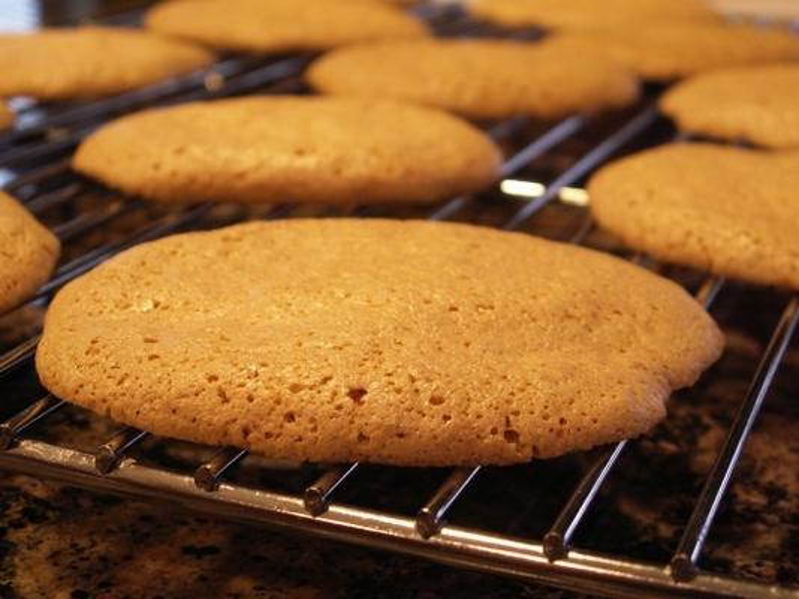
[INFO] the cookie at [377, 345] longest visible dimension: 3.1 inches.
